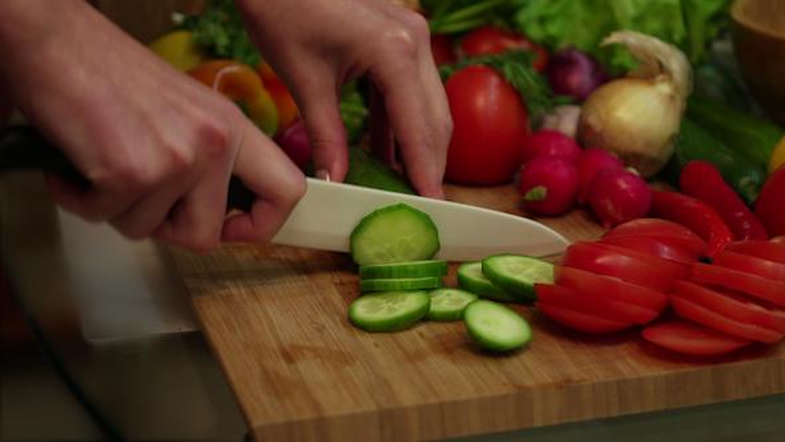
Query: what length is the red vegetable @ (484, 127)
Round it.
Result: About 8 cm
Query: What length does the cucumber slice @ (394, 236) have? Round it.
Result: About 5 cm
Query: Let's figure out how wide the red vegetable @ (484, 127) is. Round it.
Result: About 5 cm
